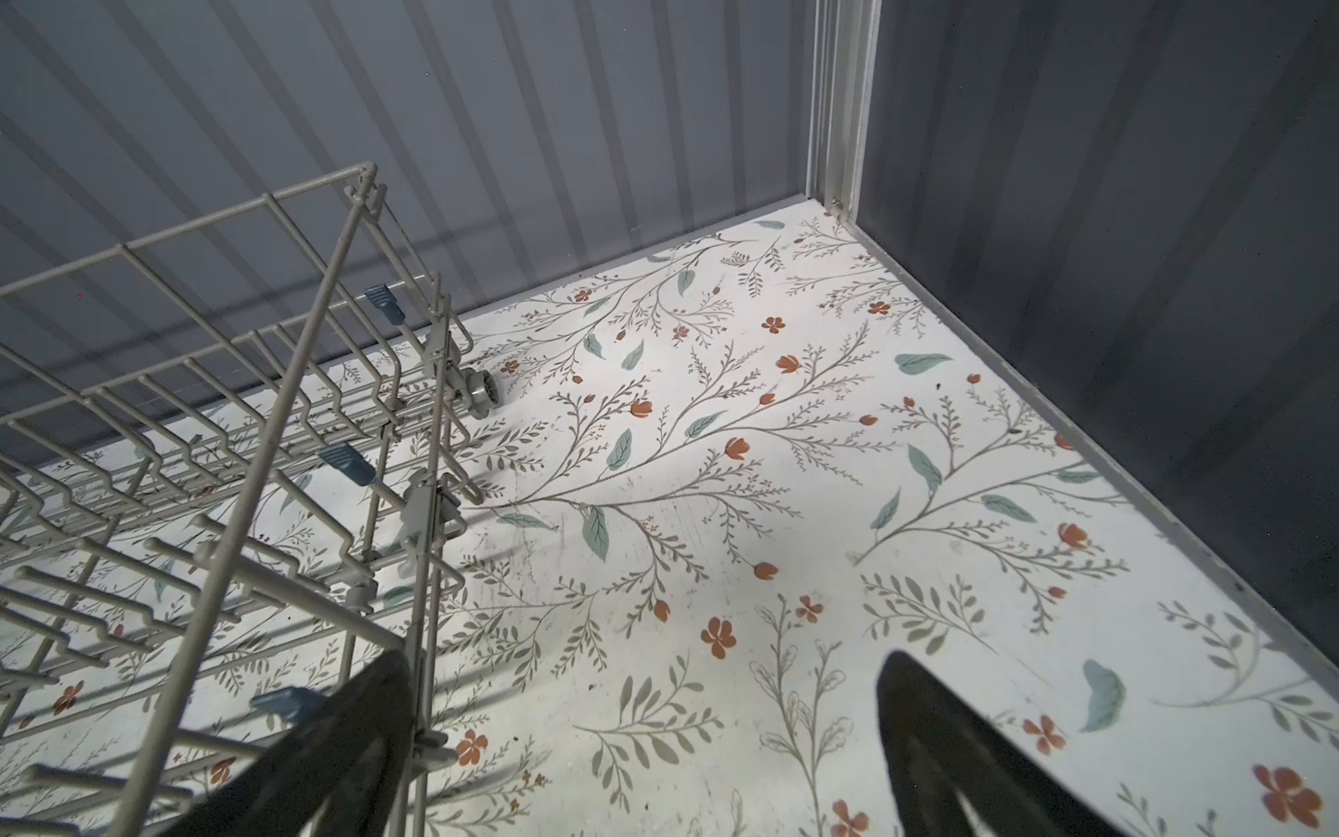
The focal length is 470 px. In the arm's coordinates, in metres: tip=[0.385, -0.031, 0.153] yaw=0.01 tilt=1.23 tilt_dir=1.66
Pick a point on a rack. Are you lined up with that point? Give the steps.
Rack: pixel (436, 340)
Going straight down, the gripper lands at: (708, 780)
Offset right in the image ≈ -0.135 m
Offset up in the image ≈ 0.192 m
Image right, in the arm's axes = (cos(yaw), sin(yaw)) = (cos(0.01), sin(0.01)) = (1.000, 0.010)
Image up, in the arm's axes = (-sin(yaw), cos(yaw)) = (-0.010, 1.000)
Move = offset right × image right + offset up × image up = -0.135 × (1.000, 0.010) + 0.192 × (-0.010, 1.000) = (-0.137, 0.191) m
Goal = tip + move = (0.385, -0.031) + (-0.137, 0.191) = (0.248, 0.160) m
Distance to move = √((-0.137)² + 0.191²) = 0.235 m
Lined up (within 0.02 m)? 0.235 ≥ 0.02, so no
